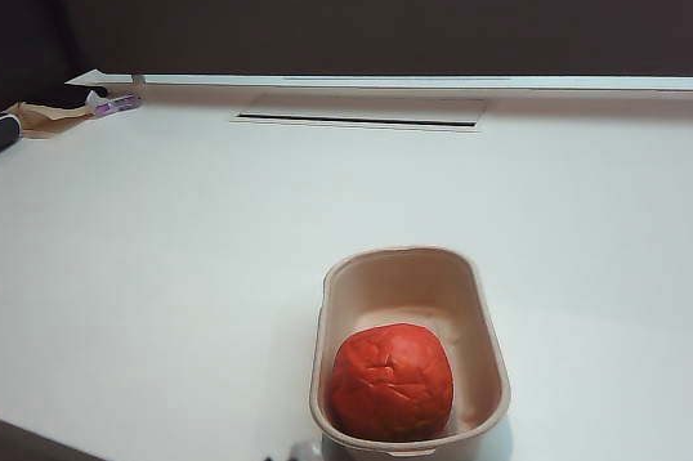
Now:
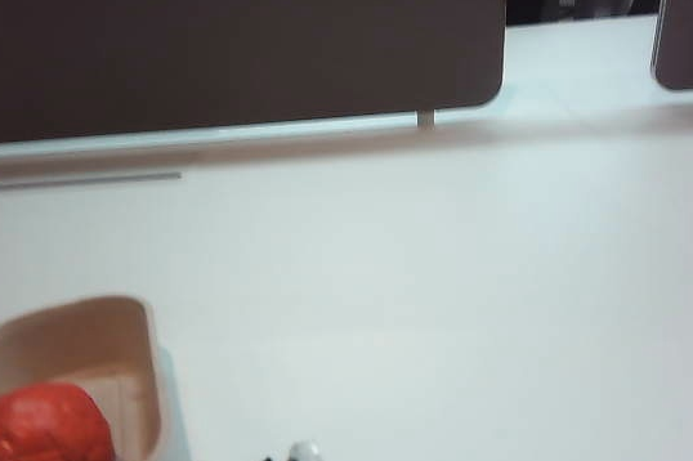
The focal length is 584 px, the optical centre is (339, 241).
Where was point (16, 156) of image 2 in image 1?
[325, 86]
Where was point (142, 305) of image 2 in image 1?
[468, 264]
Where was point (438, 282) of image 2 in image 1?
out of view
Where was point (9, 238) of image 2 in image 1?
[330, 168]
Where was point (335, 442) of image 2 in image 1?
[648, 436]
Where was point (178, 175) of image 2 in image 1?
[473, 123]
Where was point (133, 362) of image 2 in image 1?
[447, 308]
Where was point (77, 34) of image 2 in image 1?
out of view
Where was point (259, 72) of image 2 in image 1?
[574, 22]
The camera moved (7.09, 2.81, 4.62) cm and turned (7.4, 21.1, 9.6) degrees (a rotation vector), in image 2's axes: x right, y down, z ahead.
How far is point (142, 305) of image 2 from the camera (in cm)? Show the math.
Same point in image 1: (468, 264)
Lens distortion: small
Corrected for the turn = (468, 264) rotated by (-7.4, -21.1, -9.6) degrees = (260, 336)
Shift in x = 260 − 142 = 118 px
Pixels from centre = 260 − 339 = -79 px
Depth = (focal length × move right − pixels from centre × move ahead) ÷ shift = (584 × 7.09 − (-79) × 4.62) ÷ 118 = (4140.56 − (-364.98)) ÷ 118 = 4505.54 ÷ 118 = 38.2 cm
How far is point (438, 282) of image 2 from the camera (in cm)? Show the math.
Same point in image 1: out of view, so can't triangulate
Depth ≈ 46.8 cm
